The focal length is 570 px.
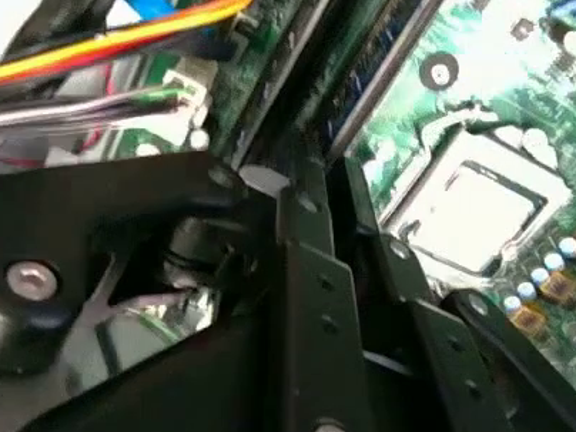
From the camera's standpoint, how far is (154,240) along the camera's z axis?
0.110m

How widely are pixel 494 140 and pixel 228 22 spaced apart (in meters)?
0.091

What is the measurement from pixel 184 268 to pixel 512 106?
4.77 inches

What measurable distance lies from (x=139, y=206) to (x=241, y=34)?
0.077m

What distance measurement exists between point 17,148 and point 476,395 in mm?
184

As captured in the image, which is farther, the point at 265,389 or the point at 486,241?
the point at 486,241

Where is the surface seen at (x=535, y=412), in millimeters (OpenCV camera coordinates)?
(45, 36, 104)

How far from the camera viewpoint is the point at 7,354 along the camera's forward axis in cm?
6.9

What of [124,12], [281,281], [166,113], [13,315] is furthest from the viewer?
[166,113]

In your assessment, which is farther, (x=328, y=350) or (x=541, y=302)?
(x=541, y=302)

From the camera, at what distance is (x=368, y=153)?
18.8 centimetres

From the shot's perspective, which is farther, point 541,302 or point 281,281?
point 541,302

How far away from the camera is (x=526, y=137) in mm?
180

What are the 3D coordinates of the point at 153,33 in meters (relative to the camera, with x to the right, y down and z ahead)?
(-0.030, -0.041, 0.126)

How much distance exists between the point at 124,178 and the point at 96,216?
0.045ft

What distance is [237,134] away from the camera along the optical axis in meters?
0.176

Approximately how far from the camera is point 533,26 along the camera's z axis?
0.165 metres

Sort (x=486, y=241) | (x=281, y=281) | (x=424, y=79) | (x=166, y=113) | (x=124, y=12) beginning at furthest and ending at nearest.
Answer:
(x=486, y=241) > (x=424, y=79) > (x=166, y=113) > (x=124, y=12) > (x=281, y=281)

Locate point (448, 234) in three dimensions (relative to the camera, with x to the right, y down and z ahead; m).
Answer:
(0.056, 0.006, 0.198)

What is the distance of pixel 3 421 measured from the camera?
2.59 inches

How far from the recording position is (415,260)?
13.1 centimetres

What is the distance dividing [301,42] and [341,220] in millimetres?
52

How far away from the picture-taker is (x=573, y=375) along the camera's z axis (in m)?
0.237
